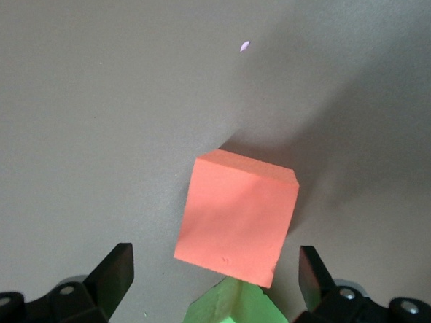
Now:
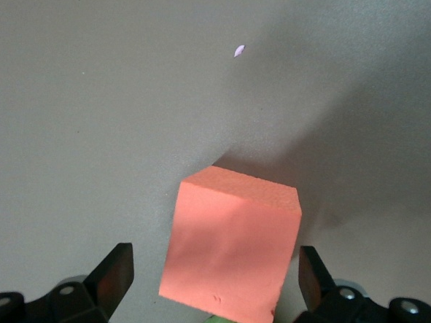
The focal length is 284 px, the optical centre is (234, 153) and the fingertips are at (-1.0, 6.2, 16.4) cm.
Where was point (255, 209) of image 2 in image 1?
[259, 182]
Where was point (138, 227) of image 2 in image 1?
[149, 205]
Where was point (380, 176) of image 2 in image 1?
[367, 159]
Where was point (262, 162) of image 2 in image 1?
[263, 147]
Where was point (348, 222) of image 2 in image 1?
[339, 199]
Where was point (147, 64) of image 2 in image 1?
[160, 56]
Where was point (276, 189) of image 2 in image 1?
[276, 169]
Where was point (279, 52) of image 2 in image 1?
[280, 48]
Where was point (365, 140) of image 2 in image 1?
[354, 128]
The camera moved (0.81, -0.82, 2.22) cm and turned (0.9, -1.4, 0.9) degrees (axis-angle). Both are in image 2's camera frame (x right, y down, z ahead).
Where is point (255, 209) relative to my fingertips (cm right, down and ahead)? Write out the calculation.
Match in image 1: (259, 182)
Lens distortion: small
Corrected for the turn = (259, 182) rotated by (-0.9, 1.4, -0.9) degrees = (267, 186)
Parallax in y = 186 - 209 = -23 px
Pixels from centre = 186 - 153 = 33 px
Depth = (focal length * move down - pixels from centre * move ahead) / parallax = (284 * (-0.82) - 33 * 2.22) / (-23) = (-232.88 - 73.26) / (-23) = -306.14 / (-23) = 13.3 cm
Right of the camera = (x - centre x) * depth / focal length = (255 - 234) * 13.3 / 284 = 1.0 cm
Down from the camera = (y - centre y) * depth / focal length = (209 - 153) * 13.3 / 284 = 2.6 cm
From the fingertips = (right, down, depth) - fingertips = (1.0, 2.6, 13.3) - (-1.0, 6.2, 16.4) = (2.0, -3.6, -3.1) cm
If I closed now, would that point be between the fingertips? no
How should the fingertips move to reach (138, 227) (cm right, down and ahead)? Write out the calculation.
Match in image 1: (149, 205)
Lens distortion: small
Corrected for the turn = (149, 205) rotated by (-0.9, 1.4, -0.9) degrees = (157, 211)
Parallax in x = 157 - 138 = 19 px
Pixels from centre = 157 - 234 = -77 px
Depth = (focal length * move right - pixels from centre * move ahead) / parallax = (284 * 0.81 - (-77) * 2.22) / 19 = (230.04 - (-170.94)) / 19 = 400.98 / 19 = 21.1 cm
Right of the camera = (x - centre x) * depth / focal length = (138 - 234) * 21.1 / 284 = -7.1 cm
Down from the camera = (y - centre y) * depth / focal length = (227 - 153) * 21.1 / 284 = 5.5 cm
From the fingertips = (right, down, depth) - fingertips = (-7.1, 5.5, 21.1) - (-1.0, 6.2, 16.4) = (-6.1, -0.7, 4.7) cm
If I closed now, would that point be between the fingertips? no
